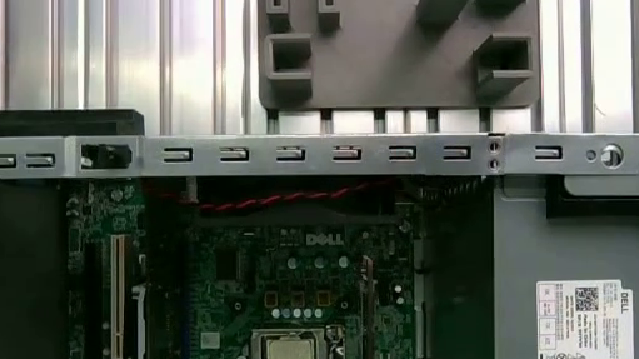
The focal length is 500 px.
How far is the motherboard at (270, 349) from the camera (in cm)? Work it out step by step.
Actual size ≈ 24.2 cm
Edges: (69, 348), (414, 351)
Size in pixels = √((414 − 69)² + (351 − 348)²) = 345 px
Depth = focal length × actual size / size in pixels = 500 × 24.2 / 345 = 35.1 cm
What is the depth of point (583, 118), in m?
0.369
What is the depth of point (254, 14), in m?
0.364
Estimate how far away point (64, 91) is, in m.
0.359
